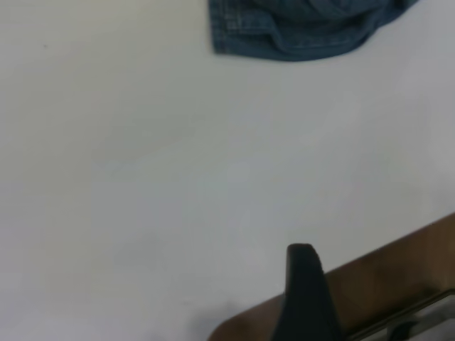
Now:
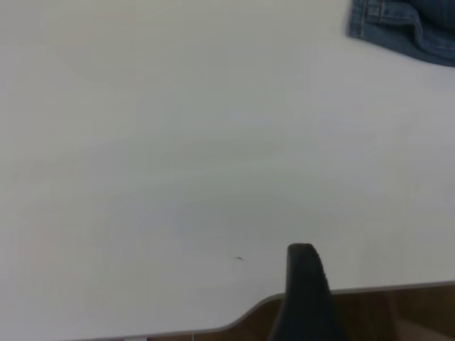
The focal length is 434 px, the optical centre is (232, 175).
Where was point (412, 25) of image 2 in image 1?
[269, 34]
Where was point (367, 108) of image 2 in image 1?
[253, 130]
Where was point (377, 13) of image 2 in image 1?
[235, 27]
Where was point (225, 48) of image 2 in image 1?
[105, 106]
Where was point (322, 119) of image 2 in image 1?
[219, 155]
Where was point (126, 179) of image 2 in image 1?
[63, 278]
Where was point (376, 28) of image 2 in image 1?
[239, 41]
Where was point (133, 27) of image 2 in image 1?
[1, 106]
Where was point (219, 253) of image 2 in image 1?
[172, 318]
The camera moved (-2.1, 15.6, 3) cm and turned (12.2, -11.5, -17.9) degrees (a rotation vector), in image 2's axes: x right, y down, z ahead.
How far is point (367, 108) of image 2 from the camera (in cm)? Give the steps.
In image 1: (253, 130)
Lens distortion: small
With the camera's turn undone = (253, 130) rotated by (-12.2, 11.5, 17.9) degrees = (340, 245)
Parallax in y = 245 - 108 = 137 px
Pixels from centre = 245 - 175 = 70 px
Depth = (focal length * move down - pixels from centre * move ahead) / parallax = (434 * 15.6 - 70 * 3) / 137 = (6770.4 - 210) / 137 = 6560.4 / 137 = 47.9 cm
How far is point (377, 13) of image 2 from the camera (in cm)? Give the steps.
In image 1: (235, 27)
Lens distortion: small
With the camera's turn undone = (235, 27) rotated by (-12.2, 11.5, 17.9) degrees = (351, 142)
Parallax in y = 142 - 13 = 129 px
Pixels from centre = 142 - 175 = -33 px
Depth = (focal length * move down - pixels from centre * move ahead) / parallax = (434 * 15.6 - (-33) * 3) / 129 = (6770.4 - (-99)) / 129 = 6869.4 / 129 = 53.3 cm
